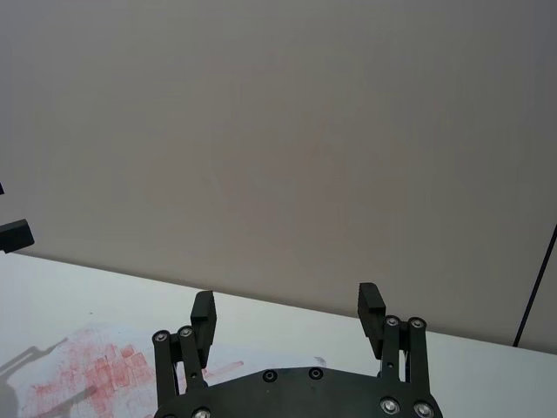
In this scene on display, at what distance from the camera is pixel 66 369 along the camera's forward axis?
0.35 meters

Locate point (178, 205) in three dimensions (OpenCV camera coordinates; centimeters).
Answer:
(-12.8, -0.5, 44.5)

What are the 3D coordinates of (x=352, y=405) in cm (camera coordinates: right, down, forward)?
(2.0, 5.3, 9.2)

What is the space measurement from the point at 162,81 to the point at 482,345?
0.48m

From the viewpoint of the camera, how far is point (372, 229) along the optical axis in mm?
390

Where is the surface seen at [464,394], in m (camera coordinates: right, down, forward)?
(0.186, 0.185, 0.339)

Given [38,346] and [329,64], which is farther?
[38,346]

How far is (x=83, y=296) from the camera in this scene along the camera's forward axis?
46.0 centimetres

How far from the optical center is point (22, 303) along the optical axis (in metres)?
0.45

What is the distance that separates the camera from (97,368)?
1.164ft

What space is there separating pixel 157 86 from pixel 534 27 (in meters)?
0.36

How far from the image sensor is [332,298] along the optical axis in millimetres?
442

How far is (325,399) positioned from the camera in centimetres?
9.4

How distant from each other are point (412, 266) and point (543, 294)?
0.14 meters

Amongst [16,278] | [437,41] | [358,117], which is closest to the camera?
[437,41]

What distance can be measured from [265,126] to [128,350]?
29.0 centimetres

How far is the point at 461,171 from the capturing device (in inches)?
13.40

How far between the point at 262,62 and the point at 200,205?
0.19m

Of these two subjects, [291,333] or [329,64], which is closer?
[329,64]

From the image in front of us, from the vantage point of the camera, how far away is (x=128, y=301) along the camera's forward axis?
0.45 m

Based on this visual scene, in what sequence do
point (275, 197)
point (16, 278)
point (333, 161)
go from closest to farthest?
point (333, 161) → point (275, 197) → point (16, 278)

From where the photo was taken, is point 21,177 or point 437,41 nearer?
point 437,41

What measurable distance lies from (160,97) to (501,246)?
409mm
